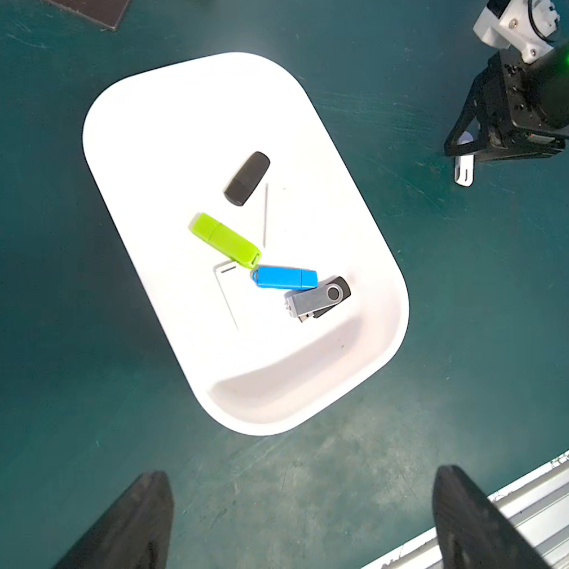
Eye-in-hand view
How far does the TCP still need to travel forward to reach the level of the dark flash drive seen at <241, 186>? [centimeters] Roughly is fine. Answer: About 24 centimeters along the axis.
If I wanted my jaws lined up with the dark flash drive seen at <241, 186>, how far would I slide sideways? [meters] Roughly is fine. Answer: Something like 0.05 meters left.
